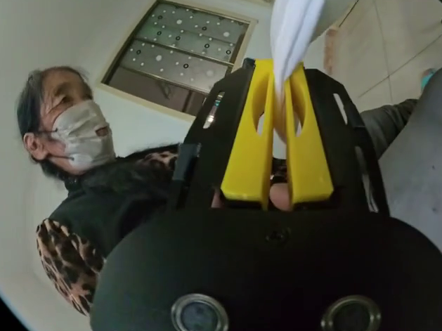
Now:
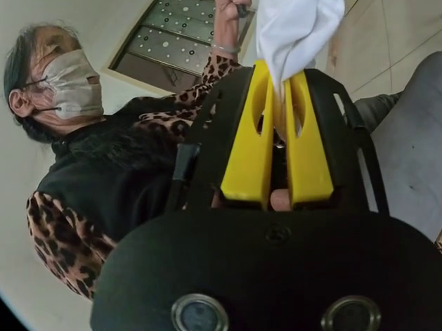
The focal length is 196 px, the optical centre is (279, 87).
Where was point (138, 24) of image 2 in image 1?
[130, 38]
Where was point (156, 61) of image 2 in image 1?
[149, 75]
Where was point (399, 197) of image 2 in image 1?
[420, 218]
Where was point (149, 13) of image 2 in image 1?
[141, 26]
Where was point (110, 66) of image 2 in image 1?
[103, 80]
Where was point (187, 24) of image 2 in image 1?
[180, 37]
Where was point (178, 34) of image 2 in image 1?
[172, 47]
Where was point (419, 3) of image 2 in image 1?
[415, 11]
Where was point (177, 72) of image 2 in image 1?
[171, 85]
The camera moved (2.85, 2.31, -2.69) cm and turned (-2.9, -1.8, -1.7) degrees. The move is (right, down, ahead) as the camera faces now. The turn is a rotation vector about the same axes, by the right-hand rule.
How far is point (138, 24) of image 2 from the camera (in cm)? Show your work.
In image 1: (130, 38)
Lens distortion: too large to triangulate
Depth by eye ≈ 213.8 cm
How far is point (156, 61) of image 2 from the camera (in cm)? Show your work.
In image 1: (149, 75)
Lens distortion: too large to triangulate
Depth by eye ≈ 206.1 cm
